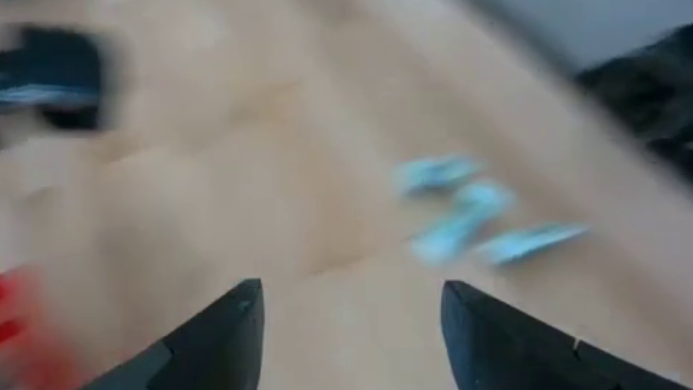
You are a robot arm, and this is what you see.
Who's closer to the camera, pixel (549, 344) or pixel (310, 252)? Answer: Pixel (549, 344).
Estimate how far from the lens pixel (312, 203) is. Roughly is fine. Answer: I'd estimate 0.30 metres.
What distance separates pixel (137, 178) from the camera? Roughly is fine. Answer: 0.31 metres, roughly.
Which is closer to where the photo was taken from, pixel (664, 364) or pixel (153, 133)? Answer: Looks like pixel (664, 364).
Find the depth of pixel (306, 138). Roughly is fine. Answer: It's roughly 0.33 metres from the lens.
